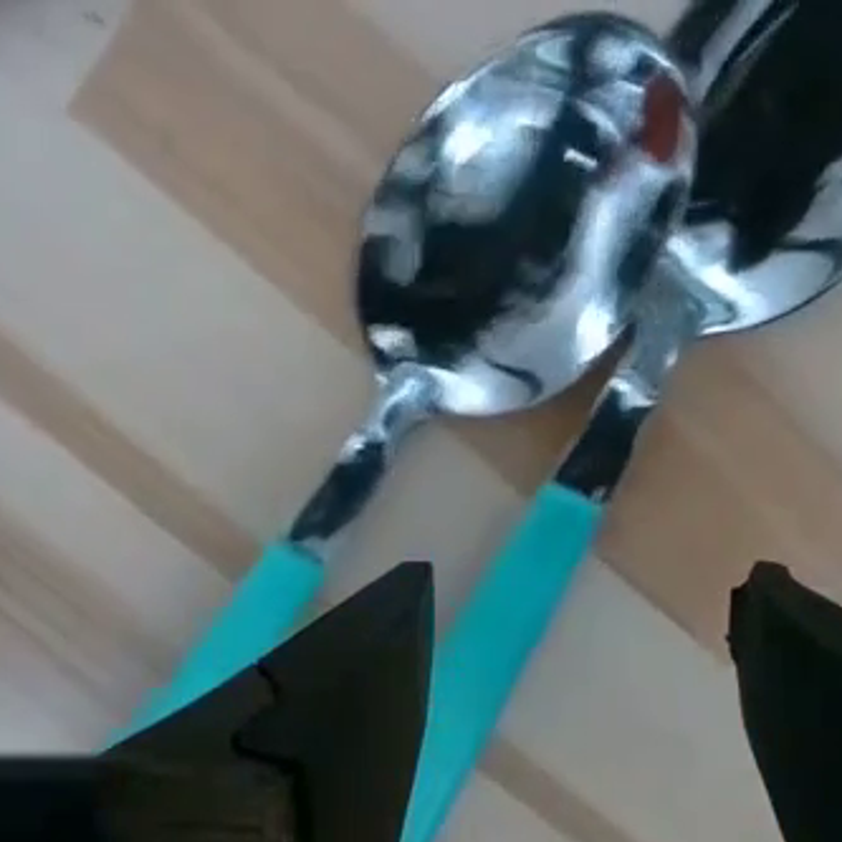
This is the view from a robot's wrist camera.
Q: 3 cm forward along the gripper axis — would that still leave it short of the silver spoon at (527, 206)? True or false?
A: false
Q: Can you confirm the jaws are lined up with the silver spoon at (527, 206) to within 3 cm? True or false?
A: false
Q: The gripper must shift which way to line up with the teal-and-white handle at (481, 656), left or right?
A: left
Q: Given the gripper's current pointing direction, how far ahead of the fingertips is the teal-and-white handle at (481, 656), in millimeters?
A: 11 mm
